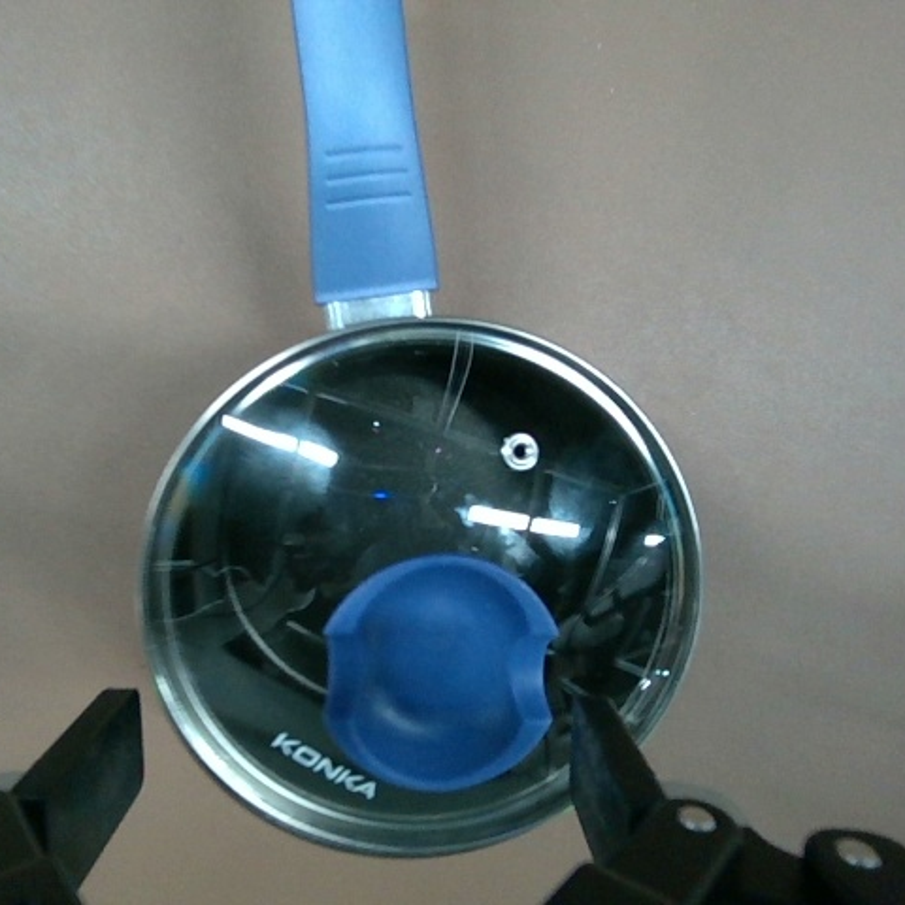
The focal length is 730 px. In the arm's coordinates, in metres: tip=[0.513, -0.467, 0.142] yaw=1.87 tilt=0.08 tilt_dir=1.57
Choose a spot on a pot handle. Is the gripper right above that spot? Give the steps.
Pot handle: pixel (361, 151)
Going straight down, the gripper lands at: (357, 716)
Gap right in the picture: about 0.006 m
Gap up in the picture: about 0.142 m
Picture right, in the arm's axes = (cos(yaw), sin(yaw)) = (cos(1.87), sin(1.87)) = (-0.295, 0.956)
Picture up, in the arm's axes = (-sin(yaw), cos(yaw)) = (-0.956, -0.295)
Move = gap right * picture right + gap up * picture up = 0.006 * (-0.295, 0.956) + 0.142 * (-0.956, -0.295) = (-0.138, -0.036) m
Target = tip + move = (0.513, -0.467) + (-0.138, -0.036) = (0.375, -0.503) m
Distance to move = sqrt((-0.138)^2 + (-0.036)^2) = 0.143 m
Lined up (within 0.02 m)? 0.143 >= 0.02, so no
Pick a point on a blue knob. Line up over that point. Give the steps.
Blue knob: pixel (442, 670)
Going straight down, the gripper lands at: (357, 716)
Gap right in the picture: about 0.021 m
Gap up in the picture: about 0.009 m
Picture right, in the arm's axes = (cos(yaw), sin(yaw)) = (cos(1.87), sin(1.87)) = (-0.295, 0.956)
Picture up, in the arm's axes = (-sin(yaw), cos(yaw)) = (-0.956, -0.295)
Move = gap right * picture right + gap up * picture up = 0.021 * (-0.295, 0.956) + 0.009 * (-0.956, -0.295) = (-0.015, 0.017) m
Target = tip + move = (0.513, -0.467) + (-0.015, 0.017) = (0.498, -0.450) m
Distance to move = sqrt((-0.015)^2 + 0.017^2) = 0.023 m
Lined up already (within 0.02 m)? 0.023 >= 0.02, so no
